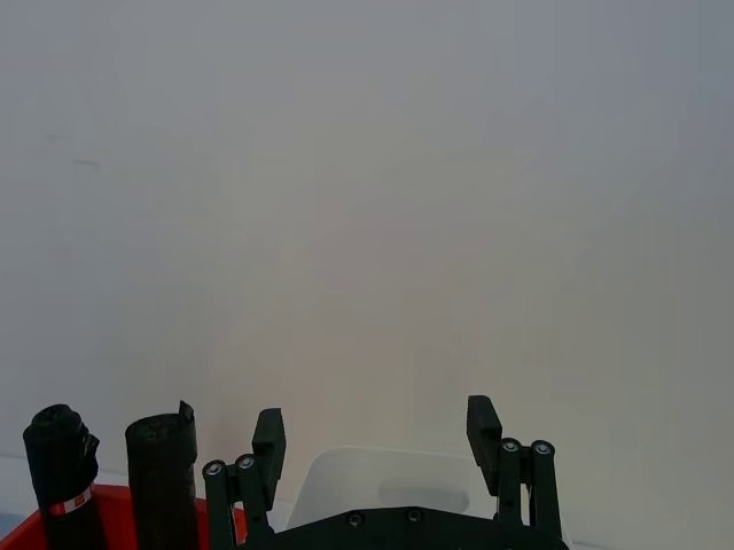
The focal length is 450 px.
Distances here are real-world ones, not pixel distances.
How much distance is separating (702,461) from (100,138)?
62.1cm

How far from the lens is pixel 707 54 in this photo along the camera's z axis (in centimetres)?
31.8

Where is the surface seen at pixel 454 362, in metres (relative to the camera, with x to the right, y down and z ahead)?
(0.083, 0.080, 0.414)

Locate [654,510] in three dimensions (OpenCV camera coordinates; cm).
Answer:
(26.9, 21.8, 41.5)

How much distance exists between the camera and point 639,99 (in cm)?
33.3

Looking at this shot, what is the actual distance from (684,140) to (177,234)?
43.5 cm

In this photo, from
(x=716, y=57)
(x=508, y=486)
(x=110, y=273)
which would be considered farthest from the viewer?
(x=110, y=273)

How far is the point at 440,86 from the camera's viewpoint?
35.7cm

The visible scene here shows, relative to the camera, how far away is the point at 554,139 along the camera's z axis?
351 mm

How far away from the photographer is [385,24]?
35.3 centimetres

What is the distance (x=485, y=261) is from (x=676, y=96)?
0.599 ft

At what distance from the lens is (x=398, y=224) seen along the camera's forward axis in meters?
0.39

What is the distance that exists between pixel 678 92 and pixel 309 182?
292 mm

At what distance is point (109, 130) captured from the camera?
0.42 meters

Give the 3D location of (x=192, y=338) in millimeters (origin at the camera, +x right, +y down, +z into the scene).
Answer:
(-175, 64, 458)

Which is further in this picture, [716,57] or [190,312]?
[190,312]

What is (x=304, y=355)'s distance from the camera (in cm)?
44.1

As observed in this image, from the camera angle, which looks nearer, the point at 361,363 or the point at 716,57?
the point at 716,57

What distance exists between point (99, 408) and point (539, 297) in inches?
18.91

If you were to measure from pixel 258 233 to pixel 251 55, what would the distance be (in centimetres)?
15.2

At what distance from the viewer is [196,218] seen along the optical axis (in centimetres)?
42.5

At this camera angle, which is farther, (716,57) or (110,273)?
(110,273)

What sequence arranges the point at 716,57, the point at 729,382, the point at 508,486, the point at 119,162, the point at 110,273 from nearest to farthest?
the point at 508,486 < the point at 716,57 < the point at 729,382 < the point at 119,162 < the point at 110,273
